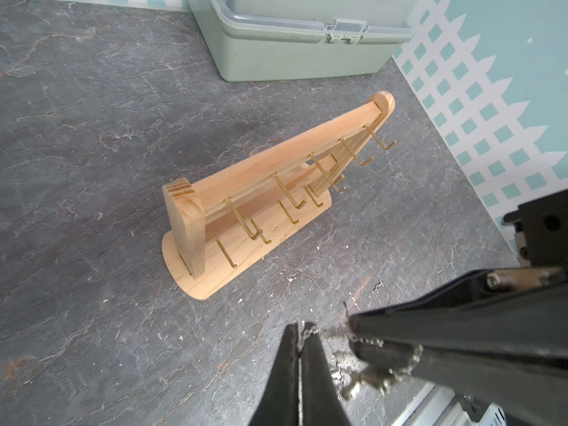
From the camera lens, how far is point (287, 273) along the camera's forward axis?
0.333 meters

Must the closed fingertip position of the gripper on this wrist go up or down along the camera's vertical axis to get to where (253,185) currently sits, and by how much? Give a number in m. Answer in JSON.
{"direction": "up", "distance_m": 0.065}

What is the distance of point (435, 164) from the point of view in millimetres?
536

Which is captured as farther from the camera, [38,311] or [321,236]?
[321,236]

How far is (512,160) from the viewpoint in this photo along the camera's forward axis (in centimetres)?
51.9

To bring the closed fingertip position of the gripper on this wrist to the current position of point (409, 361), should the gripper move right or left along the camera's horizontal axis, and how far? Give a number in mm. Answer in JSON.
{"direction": "right", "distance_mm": 33}

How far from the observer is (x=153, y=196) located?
314 millimetres

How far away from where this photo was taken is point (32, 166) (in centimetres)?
28.5

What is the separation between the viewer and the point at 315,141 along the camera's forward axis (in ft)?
0.628

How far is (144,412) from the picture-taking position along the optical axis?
0.794 ft

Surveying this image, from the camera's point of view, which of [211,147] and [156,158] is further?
[211,147]

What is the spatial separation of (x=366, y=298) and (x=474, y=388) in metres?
0.311

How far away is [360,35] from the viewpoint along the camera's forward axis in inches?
16.26

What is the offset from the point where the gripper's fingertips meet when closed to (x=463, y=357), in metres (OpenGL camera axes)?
(0.045, 0.009, 0.030)

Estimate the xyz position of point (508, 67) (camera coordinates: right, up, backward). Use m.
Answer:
(0.497, 0.300, -0.484)

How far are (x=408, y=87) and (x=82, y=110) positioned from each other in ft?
2.298

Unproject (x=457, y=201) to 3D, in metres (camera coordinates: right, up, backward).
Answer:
(0.396, 0.025, -0.516)

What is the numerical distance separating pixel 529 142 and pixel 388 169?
1.081 ft

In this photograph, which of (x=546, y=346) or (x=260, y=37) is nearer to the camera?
(x=546, y=346)

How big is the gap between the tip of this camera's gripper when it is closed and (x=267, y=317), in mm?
223

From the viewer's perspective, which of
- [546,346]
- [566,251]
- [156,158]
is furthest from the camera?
[156,158]

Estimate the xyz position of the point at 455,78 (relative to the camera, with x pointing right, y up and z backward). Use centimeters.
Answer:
(44.6, 32.6, -58.1)

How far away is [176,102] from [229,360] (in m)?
0.344

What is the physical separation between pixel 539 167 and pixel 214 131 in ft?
2.223

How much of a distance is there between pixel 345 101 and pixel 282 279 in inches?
15.21

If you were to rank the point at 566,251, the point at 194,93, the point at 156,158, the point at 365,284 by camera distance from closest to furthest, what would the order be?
the point at 566,251 → the point at 156,158 → the point at 365,284 → the point at 194,93

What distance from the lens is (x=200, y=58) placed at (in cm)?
41.7
